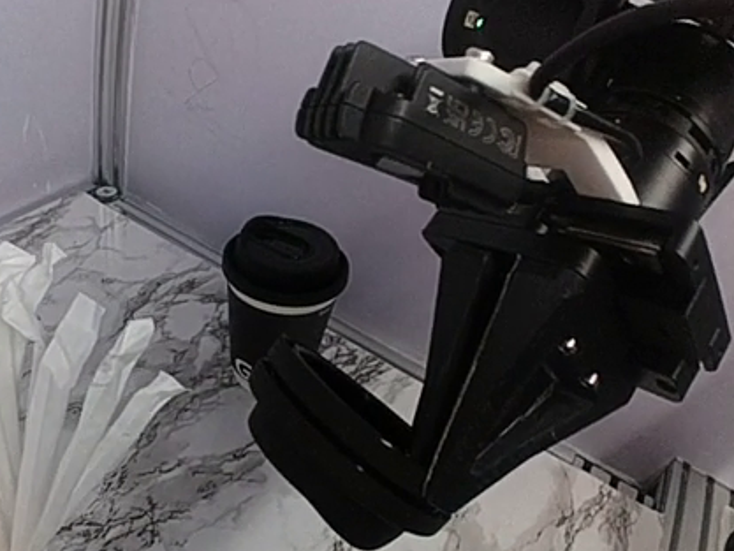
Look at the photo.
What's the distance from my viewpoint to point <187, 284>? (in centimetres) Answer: 54.6 centimetres
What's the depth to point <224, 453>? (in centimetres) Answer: 39.9 centimetres
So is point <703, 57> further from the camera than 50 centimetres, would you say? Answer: no
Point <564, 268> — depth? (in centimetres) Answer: 15.6 centimetres
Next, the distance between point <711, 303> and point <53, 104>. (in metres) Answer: 0.671 metres
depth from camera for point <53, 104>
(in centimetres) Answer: 60.0 centimetres
